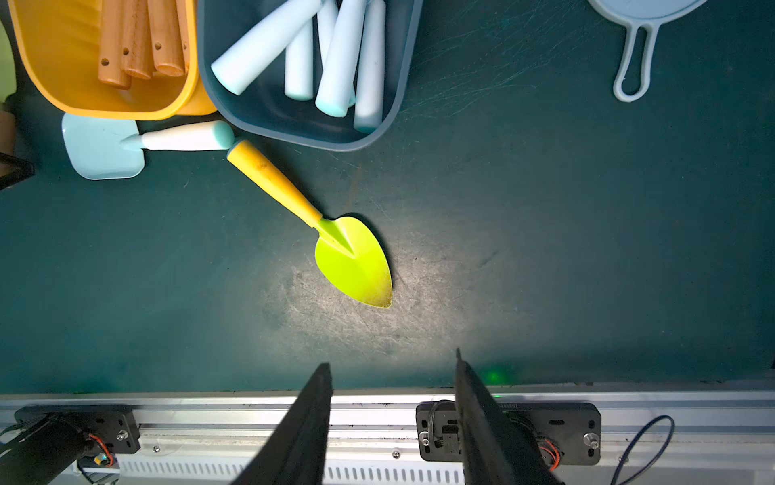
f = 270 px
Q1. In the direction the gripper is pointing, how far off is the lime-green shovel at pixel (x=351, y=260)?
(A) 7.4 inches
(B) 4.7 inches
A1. (A)

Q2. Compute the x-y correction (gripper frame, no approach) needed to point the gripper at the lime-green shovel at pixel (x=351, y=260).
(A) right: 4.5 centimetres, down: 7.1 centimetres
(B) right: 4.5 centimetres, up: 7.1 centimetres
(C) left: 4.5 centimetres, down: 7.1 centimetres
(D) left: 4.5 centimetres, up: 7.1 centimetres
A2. (C)

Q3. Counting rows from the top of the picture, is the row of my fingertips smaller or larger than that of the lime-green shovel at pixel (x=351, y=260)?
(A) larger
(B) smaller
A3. (A)

